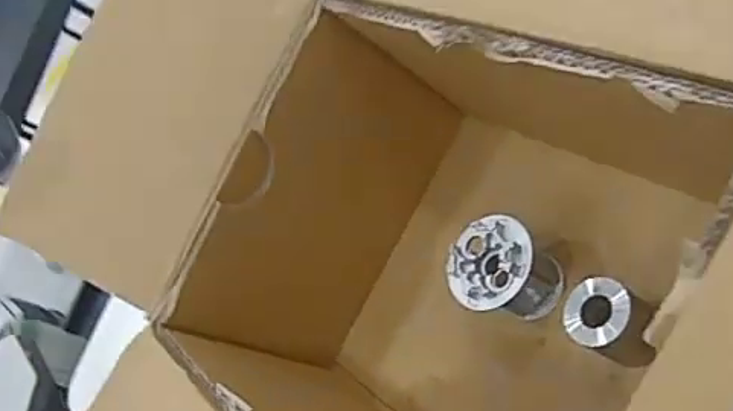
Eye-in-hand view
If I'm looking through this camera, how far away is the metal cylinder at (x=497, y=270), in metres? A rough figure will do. 0.44
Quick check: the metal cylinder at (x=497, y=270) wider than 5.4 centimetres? Yes
